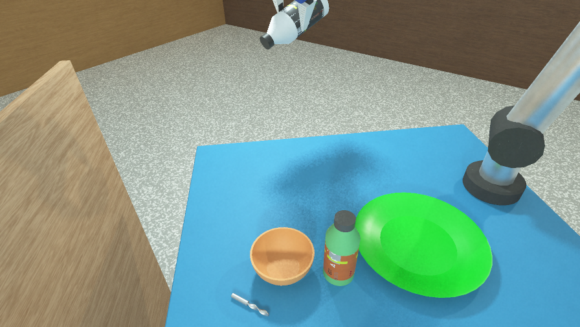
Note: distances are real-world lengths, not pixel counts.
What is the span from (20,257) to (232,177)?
1.260ft

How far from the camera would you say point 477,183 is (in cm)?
65.6

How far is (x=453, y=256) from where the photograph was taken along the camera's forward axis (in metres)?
0.555

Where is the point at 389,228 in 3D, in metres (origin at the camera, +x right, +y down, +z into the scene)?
(0.183, 0.119, 0.607)

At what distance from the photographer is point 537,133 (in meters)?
0.555

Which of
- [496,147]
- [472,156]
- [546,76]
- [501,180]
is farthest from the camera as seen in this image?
[472,156]

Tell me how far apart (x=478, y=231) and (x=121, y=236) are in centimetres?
81.7

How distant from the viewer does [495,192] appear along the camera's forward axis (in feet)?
2.086

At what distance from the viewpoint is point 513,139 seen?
57.5 cm

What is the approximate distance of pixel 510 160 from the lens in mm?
597

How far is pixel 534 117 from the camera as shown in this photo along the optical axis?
0.553 m

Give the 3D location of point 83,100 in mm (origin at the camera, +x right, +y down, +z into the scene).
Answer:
(-455, -138, 726)

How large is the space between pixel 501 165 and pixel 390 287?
32.6 centimetres

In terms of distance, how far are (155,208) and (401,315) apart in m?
1.521

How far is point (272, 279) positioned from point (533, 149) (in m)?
0.494

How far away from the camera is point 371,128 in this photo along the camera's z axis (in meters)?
2.310

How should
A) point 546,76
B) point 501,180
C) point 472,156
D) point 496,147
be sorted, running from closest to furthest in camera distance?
point 546,76
point 496,147
point 501,180
point 472,156

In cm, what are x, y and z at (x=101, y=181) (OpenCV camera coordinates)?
(-44.3, 4.2, 77.2)

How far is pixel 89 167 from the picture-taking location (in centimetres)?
72.6

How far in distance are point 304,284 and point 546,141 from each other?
234.5cm

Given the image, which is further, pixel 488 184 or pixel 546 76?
pixel 488 184

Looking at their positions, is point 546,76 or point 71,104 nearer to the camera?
point 546,76
